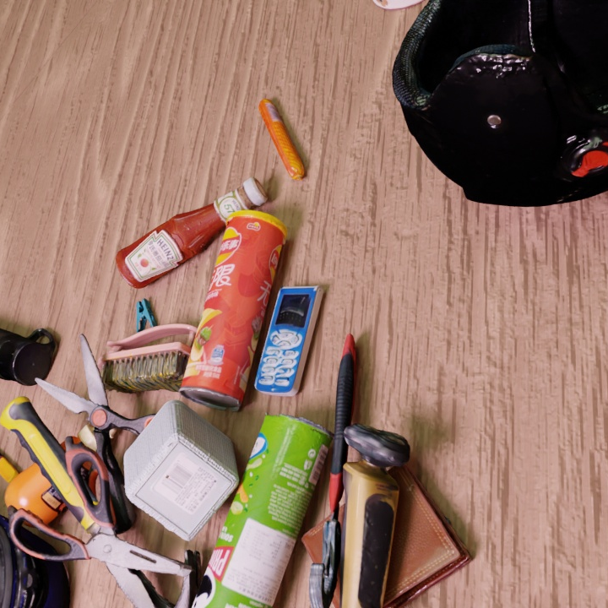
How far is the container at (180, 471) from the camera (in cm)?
75.3
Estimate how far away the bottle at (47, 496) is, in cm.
90.1
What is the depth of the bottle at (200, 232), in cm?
95.7
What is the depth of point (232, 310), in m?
0.82
